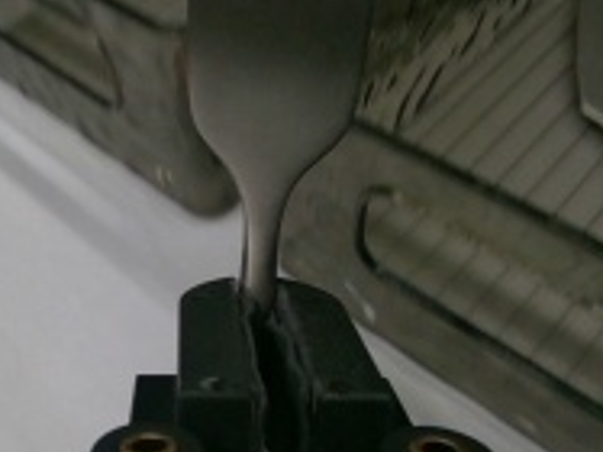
**please estimate depth for point (469, 353)
(A) 12.0 centimetres
(B) 18.4 centimetres
(C) 42.7 centimetres
(D) 28.0 centimetres**
B

**Point (166, 114) further away than point (572, 405)?
(A) No
(B) Yes**
B

**Point (198, 243) is how far from the camera?
(A) 22.9 centimetres
(B) 49.3 centimetres**
A

**For this image, is point (85, 69) less than 12 centimetres away from the camera?
(A) No
(B) Yes**
A

**What's the z-distance of point (320, 24) from the camera?
(A) 9.1 centimetres
(B) 4.4 centimetres**
A

**Any idea how far point (469, 353) is from point (85, 69)?
(A) 9.0 centimetres
(B) 39.9 centimetres
(C) 14.8 centimetres
(D) 24.3 centimetres**
C

**what depth is point (88, 69) at
(A) 7.8 centimetres
(B) 22.8 centimetres
(C) 4.6 centimetres
(D) 13.3 centimetres**
B

**In the actual world, point (166, 114) is how far from point (572, 405)?
(A) 8.9 centimetres
(B) 18.9 centimetres
(C) 13.0 centimetres**
C

